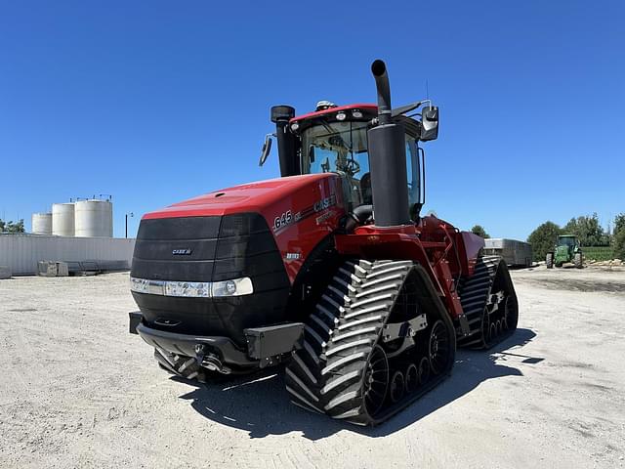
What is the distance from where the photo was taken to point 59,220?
45.7 meters

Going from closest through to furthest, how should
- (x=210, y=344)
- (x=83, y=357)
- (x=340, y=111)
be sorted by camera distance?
(x=210, y=344), (x=340, y=111), (x=83, y=357)

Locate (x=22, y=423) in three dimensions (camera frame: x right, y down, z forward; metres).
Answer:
(-2.57, 1.68, 4.27)

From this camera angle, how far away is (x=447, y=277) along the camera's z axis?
5.98 metres

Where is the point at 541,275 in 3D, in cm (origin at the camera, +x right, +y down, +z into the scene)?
(1374, 243, 2886)

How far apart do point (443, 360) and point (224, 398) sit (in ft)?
8.58

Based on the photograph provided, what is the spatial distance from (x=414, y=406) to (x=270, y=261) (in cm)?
209

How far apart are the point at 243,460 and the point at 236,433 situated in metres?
0.54

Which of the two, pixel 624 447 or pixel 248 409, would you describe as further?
pixel 248 409

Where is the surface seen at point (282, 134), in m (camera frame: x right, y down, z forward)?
(-0.38, -1.27, 6.09)

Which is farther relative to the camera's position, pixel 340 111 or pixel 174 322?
pixel 340 111

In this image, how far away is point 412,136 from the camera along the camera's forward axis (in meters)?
6.26

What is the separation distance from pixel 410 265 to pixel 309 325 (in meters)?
1.20

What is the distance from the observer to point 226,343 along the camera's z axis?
380cm

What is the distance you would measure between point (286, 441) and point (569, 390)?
11.2ft

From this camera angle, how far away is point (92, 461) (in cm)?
355

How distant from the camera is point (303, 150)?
5977mm

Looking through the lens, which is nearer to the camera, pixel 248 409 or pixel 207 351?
pixel 207 351

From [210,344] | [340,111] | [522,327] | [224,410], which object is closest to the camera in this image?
[210,344]

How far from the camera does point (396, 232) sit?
4.74 m

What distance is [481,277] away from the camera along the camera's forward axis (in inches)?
307

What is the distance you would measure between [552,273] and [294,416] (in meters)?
30.7

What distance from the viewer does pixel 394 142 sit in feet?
15.0
